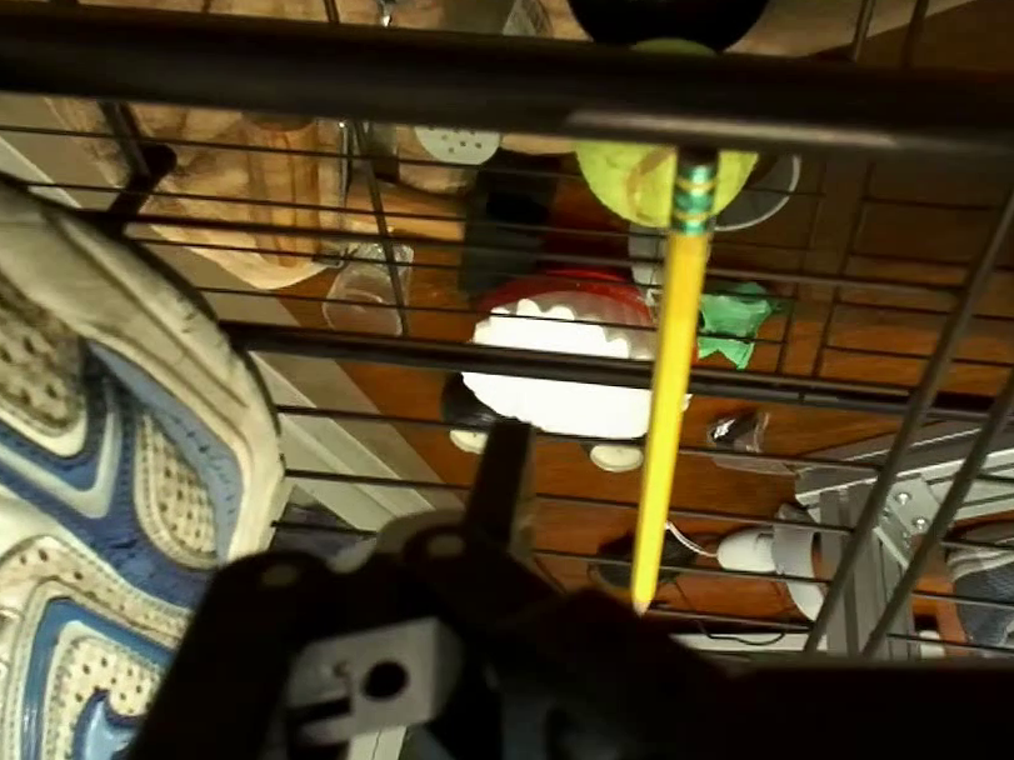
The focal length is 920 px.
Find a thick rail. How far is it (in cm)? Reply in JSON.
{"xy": [423, 76], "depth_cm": 14.0}
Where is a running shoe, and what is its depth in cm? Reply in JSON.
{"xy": [20, 464], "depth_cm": 15.0}
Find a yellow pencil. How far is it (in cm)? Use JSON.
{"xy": [674, 339], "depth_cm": 18.1}
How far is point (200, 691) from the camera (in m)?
0.089
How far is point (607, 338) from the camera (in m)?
0.543
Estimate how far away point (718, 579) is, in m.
0.898
